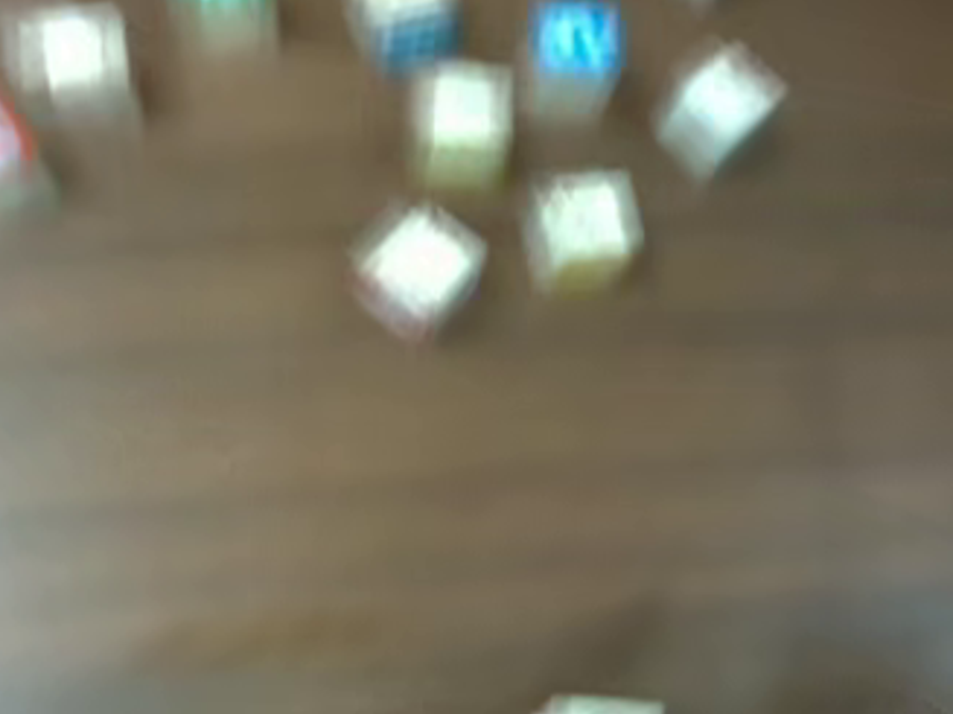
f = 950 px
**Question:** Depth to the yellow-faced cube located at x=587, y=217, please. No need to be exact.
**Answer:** roughly 0.35 meters

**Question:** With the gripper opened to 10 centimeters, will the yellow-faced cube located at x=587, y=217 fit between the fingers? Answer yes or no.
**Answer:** yes

